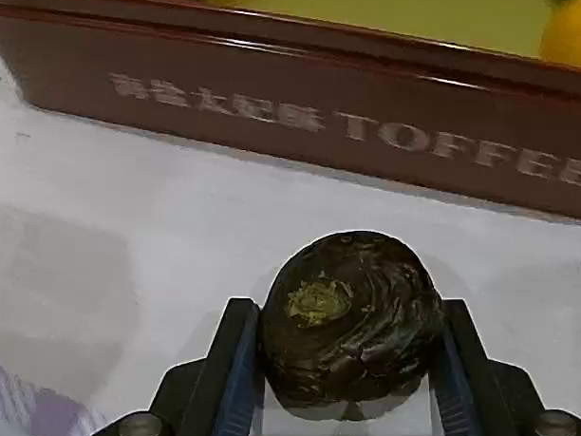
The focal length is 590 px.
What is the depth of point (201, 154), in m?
0.157
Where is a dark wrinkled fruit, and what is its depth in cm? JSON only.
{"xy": [350, 326], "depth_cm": 10.4}
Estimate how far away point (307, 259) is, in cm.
11.5
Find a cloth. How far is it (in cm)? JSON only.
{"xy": [40, 321], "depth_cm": 13.2}
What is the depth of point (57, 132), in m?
0.163
